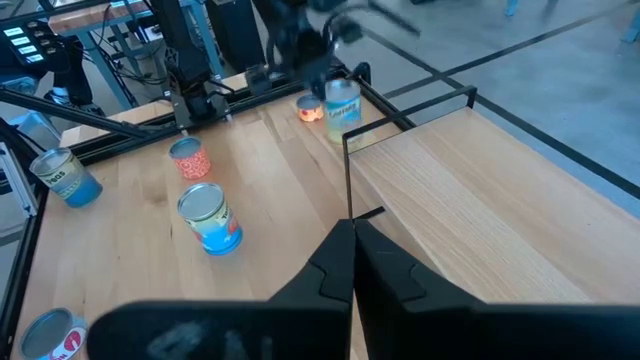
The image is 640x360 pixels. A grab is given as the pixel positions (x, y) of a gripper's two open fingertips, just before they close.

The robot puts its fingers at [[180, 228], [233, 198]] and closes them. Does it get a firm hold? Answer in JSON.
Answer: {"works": true}

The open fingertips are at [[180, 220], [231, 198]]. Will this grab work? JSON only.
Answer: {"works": true}

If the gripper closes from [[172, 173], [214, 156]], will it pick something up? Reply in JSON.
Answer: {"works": true}

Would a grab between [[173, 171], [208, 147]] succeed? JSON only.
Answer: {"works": true}

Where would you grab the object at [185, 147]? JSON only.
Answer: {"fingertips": [[171, 168], [210, 150]]}

